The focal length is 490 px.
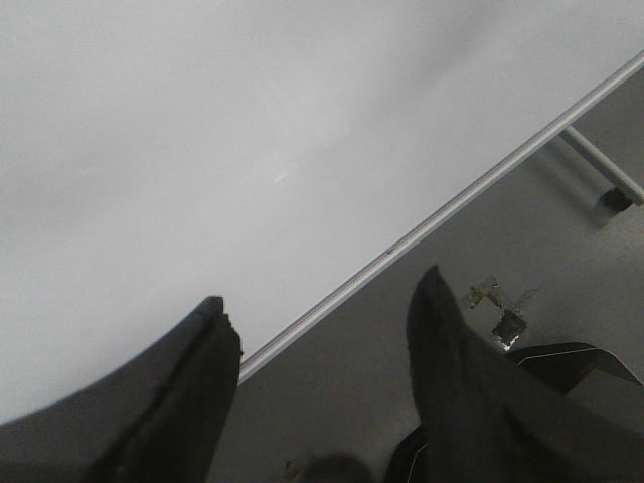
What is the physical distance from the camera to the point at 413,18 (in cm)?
33.6

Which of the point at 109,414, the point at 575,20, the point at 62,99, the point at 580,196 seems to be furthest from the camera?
the point at 580,196

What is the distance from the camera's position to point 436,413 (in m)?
0.11

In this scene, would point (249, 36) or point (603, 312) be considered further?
point (603, 312)

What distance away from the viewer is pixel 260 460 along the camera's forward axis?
40.87 inches

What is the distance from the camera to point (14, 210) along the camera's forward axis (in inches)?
10.42

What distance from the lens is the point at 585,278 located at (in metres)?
1.13

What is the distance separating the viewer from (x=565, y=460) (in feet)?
0.22

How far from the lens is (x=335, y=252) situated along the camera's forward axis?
1.316 feet

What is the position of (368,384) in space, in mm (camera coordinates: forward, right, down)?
(1075, 100, 360)

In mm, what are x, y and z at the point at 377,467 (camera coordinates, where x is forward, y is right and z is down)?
(1019, 113, 509)

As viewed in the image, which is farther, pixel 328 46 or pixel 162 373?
pixel 328 46

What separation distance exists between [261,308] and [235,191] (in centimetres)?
10.7

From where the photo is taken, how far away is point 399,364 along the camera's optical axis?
3.557 feet

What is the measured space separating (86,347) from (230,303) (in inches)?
3.91

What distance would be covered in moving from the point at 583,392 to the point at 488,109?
64.2cm

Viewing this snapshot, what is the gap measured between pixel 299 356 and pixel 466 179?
0.77 m

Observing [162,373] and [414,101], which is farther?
[414,101]

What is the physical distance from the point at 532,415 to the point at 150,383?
6.0 cm

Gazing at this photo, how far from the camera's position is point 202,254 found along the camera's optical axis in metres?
0.34

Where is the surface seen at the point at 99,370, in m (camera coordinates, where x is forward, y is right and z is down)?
(0.336, -0.151, 0.102)

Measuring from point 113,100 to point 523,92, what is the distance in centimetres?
32.8

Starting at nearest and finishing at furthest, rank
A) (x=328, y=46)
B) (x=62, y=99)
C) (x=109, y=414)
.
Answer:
(x=109, y=414) < (x=62, y=99) < (x=328, y=46)
